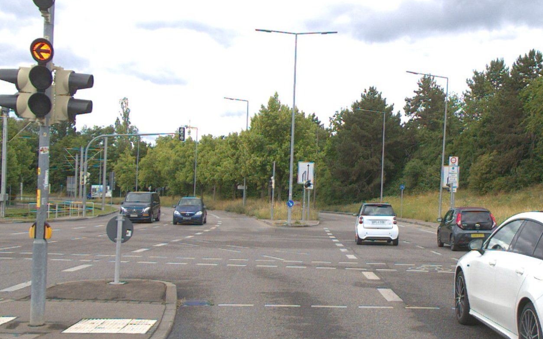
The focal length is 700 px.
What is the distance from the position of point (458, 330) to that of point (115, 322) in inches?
161

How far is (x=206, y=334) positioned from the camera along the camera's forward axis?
7.96 meters

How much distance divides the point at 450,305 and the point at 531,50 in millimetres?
65180

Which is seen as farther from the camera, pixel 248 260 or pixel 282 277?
pixel 248 260

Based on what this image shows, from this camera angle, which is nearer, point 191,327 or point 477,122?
point 191,327

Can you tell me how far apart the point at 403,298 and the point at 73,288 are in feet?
16.6

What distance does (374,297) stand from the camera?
1102 centimetres

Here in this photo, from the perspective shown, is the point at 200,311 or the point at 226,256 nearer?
the point at 200,311

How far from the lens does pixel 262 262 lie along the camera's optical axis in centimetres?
1730

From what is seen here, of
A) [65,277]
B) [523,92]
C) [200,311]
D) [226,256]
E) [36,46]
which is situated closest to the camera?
[36,46]

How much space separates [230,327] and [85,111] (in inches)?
115

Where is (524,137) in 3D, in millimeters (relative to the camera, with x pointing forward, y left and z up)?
(67385, -24893, 3058)

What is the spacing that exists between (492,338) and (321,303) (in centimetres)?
314

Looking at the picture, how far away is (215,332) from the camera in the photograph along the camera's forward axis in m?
8.09

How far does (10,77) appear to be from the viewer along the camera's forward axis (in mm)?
8157

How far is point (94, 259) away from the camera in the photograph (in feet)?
56.2

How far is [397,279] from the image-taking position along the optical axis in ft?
44.3

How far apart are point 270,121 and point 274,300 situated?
52.6 metres

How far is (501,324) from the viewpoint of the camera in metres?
7.16

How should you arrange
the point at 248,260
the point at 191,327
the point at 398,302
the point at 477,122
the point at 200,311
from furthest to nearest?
1. the point at 477,122
2. the point at 248,260
3. the point at 398,302
4. the point at 200,311
5. the point at 191,327

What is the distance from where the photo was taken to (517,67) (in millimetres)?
70218

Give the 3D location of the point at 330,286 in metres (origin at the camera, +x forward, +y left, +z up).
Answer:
(12.37, -1.05, -1.98)

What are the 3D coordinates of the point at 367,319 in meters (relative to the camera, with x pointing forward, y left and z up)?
(8.96, -1.24, -1.85)
